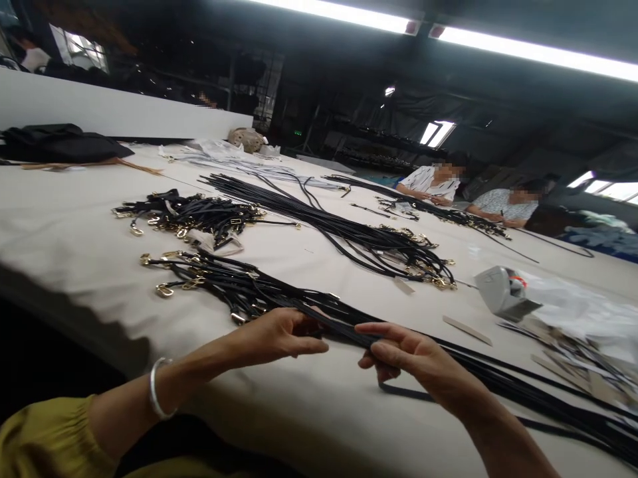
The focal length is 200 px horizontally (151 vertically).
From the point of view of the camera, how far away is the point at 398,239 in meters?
0.78

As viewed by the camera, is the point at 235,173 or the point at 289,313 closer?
the point at 289,313

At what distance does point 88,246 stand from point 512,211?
273.3 cm

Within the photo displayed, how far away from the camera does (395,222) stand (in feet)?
3.48

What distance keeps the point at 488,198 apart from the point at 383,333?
227.3cm

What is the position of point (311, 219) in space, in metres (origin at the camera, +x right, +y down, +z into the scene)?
(-0.032, -0.102, 0.790)

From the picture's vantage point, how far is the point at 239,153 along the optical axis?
1.41 meters

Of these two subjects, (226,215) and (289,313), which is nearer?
(289,313)

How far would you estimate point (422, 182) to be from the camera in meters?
1.85

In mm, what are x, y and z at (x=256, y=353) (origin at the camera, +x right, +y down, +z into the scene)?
(-70, 168, 231)

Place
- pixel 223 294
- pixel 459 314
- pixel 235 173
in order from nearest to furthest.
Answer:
pixel 223 294 < pixel 459 314 < pixel 235 173

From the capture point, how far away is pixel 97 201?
0.53 metres

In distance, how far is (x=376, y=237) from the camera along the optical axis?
770 millimetres

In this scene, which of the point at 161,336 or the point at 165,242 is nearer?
the point at 161,336

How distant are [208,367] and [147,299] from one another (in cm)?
23.5

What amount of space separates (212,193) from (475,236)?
1452 millimetres

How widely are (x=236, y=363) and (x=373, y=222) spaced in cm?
87.7

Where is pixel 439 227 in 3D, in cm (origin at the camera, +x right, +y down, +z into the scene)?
(68.3, -9.2, 121.6)

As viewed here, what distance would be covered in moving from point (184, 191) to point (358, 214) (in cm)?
75.7

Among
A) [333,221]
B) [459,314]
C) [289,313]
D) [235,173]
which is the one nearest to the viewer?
[289,313]

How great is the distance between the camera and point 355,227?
79.0 centimetres

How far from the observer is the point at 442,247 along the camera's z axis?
0.96 m

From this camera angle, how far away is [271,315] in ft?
0.84
